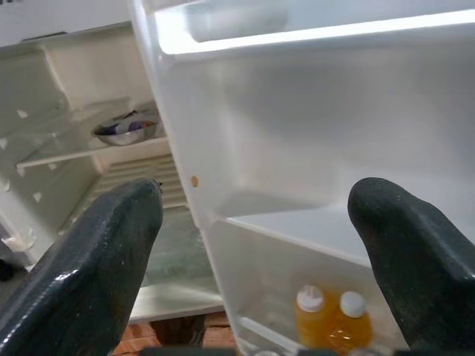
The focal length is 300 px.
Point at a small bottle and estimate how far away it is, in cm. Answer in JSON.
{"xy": [349, 330], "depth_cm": 42.4}
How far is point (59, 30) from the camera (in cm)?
48.0
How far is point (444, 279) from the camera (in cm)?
6.1
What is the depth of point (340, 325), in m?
0.43
